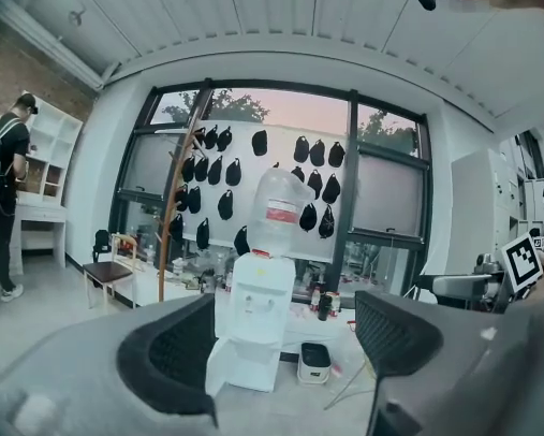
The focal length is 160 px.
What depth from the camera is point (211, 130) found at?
61.55 inches

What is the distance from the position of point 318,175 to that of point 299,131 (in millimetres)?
494

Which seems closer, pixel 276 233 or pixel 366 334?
pixel 366 334

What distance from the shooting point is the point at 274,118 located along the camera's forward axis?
60.38 inches

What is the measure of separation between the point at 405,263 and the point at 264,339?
1.607 meters

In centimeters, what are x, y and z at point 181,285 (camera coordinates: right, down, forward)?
(-79.7, 58.0, 128.6)

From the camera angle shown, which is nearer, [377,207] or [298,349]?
[298,349]

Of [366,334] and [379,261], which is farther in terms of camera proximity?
[379,261]

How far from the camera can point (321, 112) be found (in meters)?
1.485

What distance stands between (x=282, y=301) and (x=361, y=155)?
4.672 ft

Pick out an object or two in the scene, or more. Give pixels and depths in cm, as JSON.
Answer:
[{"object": "door", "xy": [220, 365], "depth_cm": 65.7}, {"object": "dispenser", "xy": [254, 310], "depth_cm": 76.7}]

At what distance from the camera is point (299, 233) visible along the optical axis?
4.645 feet

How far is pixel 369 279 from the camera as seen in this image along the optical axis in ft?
4.548

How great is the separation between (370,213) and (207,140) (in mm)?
1760

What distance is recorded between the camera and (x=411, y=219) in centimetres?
128.0

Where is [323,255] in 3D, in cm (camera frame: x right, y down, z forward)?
(45.8, 33.3, 138.4)

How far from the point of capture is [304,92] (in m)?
1.518

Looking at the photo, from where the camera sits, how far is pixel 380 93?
1308mm
